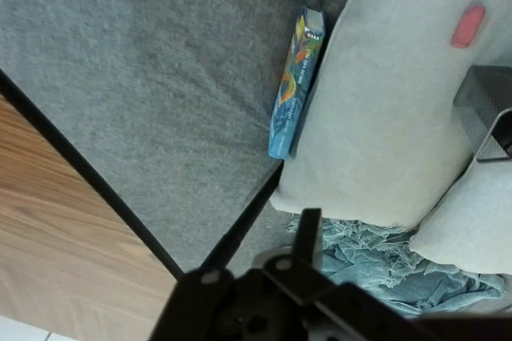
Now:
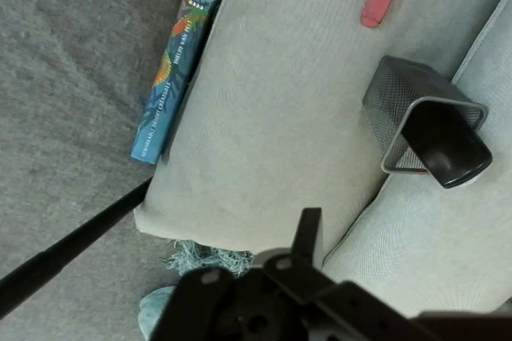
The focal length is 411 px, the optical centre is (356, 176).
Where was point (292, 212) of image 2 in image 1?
[395, 190]
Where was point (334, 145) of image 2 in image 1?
[430, 138]
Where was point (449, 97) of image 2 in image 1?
out of view
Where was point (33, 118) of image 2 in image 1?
[186, 126]
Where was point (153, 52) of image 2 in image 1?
[271, 66]
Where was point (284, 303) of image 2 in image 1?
on the gripper
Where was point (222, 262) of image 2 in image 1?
[334, 228]
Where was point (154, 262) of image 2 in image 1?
[277, 228]
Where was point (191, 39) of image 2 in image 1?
[310, 63]
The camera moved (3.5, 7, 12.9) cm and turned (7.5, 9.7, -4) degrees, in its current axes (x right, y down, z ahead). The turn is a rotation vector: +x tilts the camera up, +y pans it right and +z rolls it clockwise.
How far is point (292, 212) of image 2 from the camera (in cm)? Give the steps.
Match in image 1: (395, 190)
Lens distortion: small
Corrected for the turn = (395, 190) rotated by (-7.5, -9.7, 4) degrees = (322, 245)
Parallax in y = 245 - 212 = 33 px
Pixels from centre = 245 - 176 = 69 px
Depth = (focal length · move down - pixels from centre · move ahead) / parallax = (411 · 7 - 69 · 12.9) / 33 = (2877 - 890.1) / 33 = 1986.9 / 33 = 60.2 cm
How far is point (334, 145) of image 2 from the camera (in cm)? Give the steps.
Match in image 1: (430, 138)
Lens distortion: small
Corrected for the turn = (430, 138) rotated by (-7.5, -9.7, 4) degrees = (360, 195)
Parallax in y = 195 - 145 = 50 px
Pixels from centre = 195 - 176 = 19 px
Depth = (focal length · move down - pixels from centre · move ahead) / parallax = (411 · 7 - 19 · 12.9) / 50 = (2877 - 245.1) / 50 = 2631.9 / 50 = 52.6 cm
